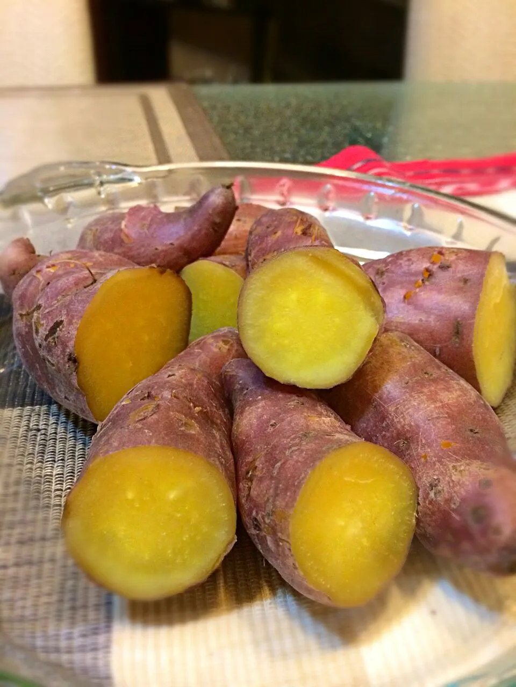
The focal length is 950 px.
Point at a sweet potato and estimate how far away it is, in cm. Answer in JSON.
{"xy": [159, 481], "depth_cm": 28.5}
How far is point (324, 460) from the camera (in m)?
0.286
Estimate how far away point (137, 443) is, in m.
0.294
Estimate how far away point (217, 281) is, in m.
0.396
